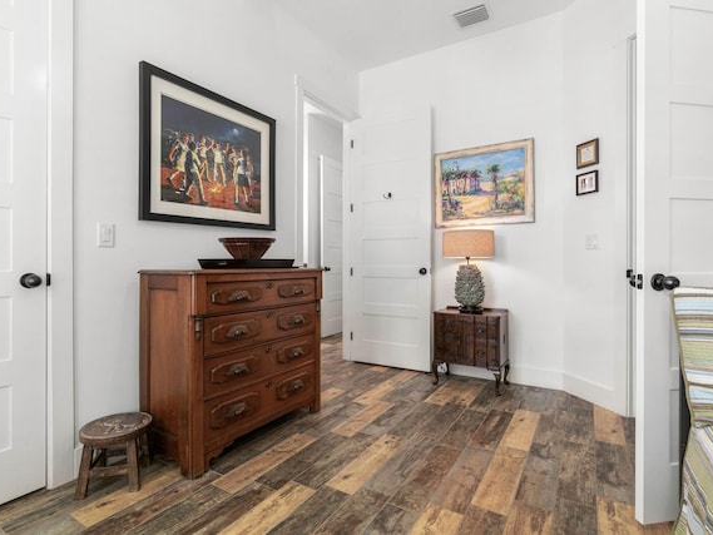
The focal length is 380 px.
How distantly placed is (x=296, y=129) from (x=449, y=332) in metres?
2.07

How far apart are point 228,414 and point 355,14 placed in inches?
121

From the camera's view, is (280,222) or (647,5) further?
(280,222)

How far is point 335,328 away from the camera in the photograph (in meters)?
5.44

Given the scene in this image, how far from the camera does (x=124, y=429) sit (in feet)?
5.43

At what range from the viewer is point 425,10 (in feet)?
9.96

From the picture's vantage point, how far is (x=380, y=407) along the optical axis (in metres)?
2.68

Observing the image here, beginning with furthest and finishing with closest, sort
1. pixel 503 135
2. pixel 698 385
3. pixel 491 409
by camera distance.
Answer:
pixel 503 135, pixel 491 409, pixel 698 385

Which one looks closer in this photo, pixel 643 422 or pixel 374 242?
pixel 643 422

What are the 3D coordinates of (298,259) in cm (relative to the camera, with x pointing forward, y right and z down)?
(327, -50, -6)

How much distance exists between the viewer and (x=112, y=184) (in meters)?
1.88

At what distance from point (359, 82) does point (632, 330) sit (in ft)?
10.7

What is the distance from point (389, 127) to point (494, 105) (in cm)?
96

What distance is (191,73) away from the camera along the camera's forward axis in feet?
7.35

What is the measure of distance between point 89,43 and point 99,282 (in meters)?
1.14

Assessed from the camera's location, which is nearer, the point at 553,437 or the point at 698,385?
the point at 698,385

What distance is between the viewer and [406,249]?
3.66 meters

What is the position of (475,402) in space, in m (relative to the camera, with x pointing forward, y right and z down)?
(2.81, 0.86, 0.99)

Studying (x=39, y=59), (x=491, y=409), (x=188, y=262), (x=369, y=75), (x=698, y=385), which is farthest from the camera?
(x=369, y=75)

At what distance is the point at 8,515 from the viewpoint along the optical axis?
147 cm

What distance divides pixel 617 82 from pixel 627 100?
0.17 metres

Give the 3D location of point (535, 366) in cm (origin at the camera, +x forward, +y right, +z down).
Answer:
(322, 148, 82)

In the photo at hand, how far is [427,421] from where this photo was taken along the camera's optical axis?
8.06ft
